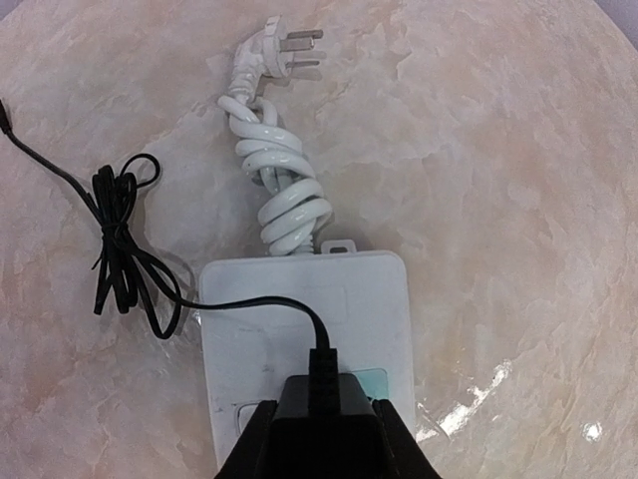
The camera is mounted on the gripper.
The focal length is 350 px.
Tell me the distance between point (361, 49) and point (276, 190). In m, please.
0.105 m
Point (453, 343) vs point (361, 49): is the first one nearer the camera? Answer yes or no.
yes
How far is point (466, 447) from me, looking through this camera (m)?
0.150 m
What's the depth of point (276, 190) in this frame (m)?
0.149 m
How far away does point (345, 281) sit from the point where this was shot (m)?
0.127 m
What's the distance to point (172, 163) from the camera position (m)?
0.159 m
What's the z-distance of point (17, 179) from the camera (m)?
0.147 m
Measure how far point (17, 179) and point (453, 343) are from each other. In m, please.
0.253 m
